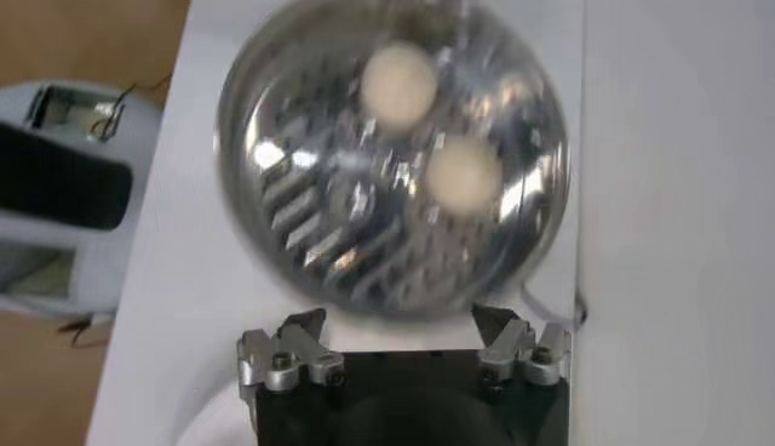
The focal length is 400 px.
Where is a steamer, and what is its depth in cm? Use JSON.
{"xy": [279, 230], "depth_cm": 36.8}
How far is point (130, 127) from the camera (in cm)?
98.8
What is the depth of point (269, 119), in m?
0.379
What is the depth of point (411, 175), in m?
0.399
